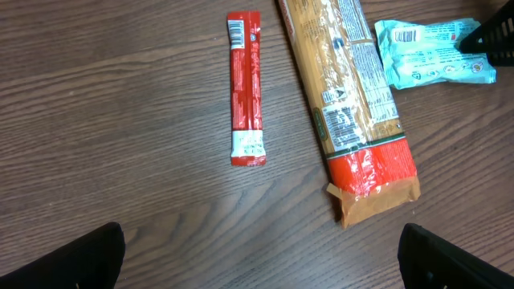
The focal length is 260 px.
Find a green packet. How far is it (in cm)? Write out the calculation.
Pixel: (434, 51)
Edge pixels: (433, 24), (437, 82)
Apparent span = sqrt((437 - 433)**2 + (82 - 24)**2) = 58 px
Actual span ~ 6.2 cm
Depth = focal length * actual span / apparent span = 260 * 6.2 / 58 = 27.8 cm
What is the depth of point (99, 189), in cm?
23.2
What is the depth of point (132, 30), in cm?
25.3
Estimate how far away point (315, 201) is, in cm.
26.2
